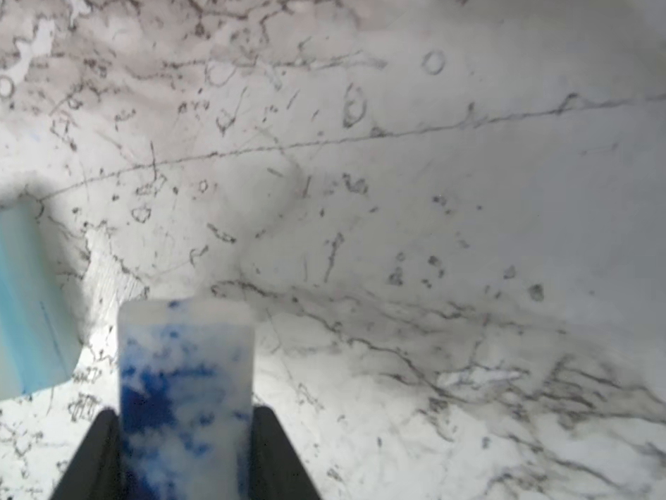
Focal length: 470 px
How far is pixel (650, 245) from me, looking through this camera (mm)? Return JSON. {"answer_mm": 161}
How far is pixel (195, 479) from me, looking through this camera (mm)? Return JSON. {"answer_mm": 87}
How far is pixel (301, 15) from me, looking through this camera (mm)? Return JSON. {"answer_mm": 119}
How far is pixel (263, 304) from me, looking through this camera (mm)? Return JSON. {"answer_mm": 138}
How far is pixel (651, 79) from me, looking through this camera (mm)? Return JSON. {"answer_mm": 148}
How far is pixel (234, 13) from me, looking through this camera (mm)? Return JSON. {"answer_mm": 114}
